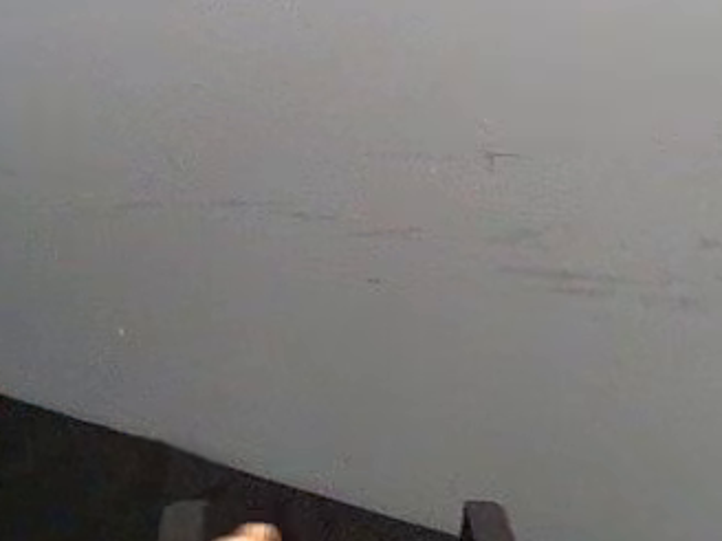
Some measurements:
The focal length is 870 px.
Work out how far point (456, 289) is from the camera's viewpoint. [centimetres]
around 48.4 centimetres
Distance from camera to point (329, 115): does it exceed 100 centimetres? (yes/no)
no
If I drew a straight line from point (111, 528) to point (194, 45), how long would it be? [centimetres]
around 29.7 centimetres
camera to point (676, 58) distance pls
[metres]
around 0.407 metres
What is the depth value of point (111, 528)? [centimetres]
around 49.6 centimetres
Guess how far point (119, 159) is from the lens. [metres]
around 0.584 metres
